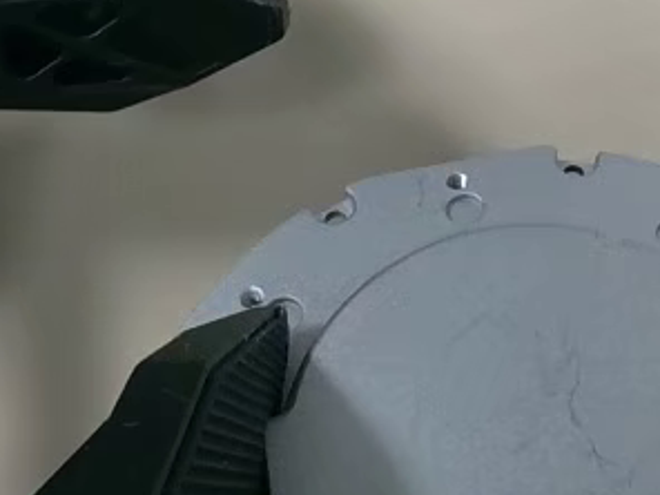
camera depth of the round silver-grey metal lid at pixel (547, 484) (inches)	3.3
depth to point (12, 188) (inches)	7.4
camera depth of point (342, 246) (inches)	4.3
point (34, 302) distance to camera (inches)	6.7
